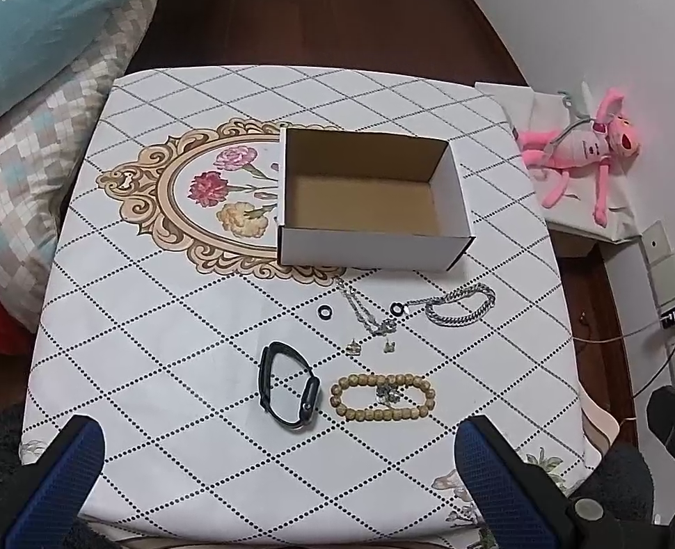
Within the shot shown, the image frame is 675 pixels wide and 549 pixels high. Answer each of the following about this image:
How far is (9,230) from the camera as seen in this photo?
0.373m

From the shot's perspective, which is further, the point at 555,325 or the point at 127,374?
the point at 555,325

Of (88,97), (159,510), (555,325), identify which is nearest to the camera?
(159,510)

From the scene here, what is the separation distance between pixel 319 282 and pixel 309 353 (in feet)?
0.233

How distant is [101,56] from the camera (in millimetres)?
522

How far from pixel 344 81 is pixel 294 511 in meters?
0.518

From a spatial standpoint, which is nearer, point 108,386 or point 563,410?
point 108,386

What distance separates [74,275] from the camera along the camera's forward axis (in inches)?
14.65

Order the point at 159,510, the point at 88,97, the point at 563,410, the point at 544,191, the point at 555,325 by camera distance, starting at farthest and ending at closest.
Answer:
the point at 544,191, the point at 88,97, the point at 555,325, the point at 563,410, the point at 159,510

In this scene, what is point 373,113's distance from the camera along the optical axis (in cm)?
52.4

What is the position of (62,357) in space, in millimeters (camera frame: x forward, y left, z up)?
(336, 256, -77)

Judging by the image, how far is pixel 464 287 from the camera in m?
0.431

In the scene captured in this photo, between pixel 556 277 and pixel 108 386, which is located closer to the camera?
pixel 108 386

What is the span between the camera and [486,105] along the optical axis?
1.870 feet

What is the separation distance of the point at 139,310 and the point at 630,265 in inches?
39.40

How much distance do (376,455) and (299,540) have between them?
0.331 feet

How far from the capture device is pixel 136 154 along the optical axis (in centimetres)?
44.7

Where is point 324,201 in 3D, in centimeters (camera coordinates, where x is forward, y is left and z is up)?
(44.9, 1.3, 7.7)

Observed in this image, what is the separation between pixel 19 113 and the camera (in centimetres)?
41.4

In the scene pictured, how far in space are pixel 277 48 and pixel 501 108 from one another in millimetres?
923

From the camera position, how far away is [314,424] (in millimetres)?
351

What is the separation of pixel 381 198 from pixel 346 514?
0.318m

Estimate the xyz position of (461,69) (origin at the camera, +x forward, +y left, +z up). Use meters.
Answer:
(1.329, -0.452, 0.709)
